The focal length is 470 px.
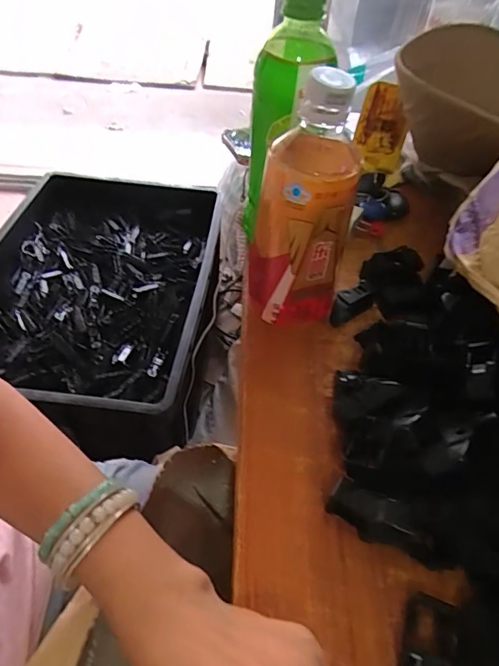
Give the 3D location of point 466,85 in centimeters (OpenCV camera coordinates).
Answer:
(25.5, -29.1, 55.0)

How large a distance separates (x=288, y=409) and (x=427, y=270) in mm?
192

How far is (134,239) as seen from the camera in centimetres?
100.1

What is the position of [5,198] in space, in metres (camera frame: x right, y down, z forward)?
(-0.795, -0.439, 1.527)

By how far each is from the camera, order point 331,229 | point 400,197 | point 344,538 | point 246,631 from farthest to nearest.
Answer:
1. point 400,197
2. point 331,229
3. point 344,538
4. point 246,631

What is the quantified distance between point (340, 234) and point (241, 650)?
247 mm

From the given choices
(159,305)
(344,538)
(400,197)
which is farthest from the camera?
(159,305)

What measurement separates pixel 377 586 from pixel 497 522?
0.076 metres

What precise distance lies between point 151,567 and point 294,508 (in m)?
0.093

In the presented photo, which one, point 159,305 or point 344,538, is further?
point 159,305

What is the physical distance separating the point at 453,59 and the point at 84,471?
548 mm

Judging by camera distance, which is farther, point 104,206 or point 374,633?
point 104,206

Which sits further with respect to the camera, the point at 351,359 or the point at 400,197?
the point at 400,197

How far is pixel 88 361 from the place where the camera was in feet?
2.549

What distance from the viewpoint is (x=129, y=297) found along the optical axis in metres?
0.869

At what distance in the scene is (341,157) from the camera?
1.109 ft

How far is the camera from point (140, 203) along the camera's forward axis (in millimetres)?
1053

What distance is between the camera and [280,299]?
0.365m

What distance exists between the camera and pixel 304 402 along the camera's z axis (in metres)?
0.346

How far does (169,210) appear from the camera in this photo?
1.043 m

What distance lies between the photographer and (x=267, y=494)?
0.302 m

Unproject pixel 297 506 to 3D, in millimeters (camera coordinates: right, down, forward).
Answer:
(30, 109, 295)

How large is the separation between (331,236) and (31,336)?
25.78 inches
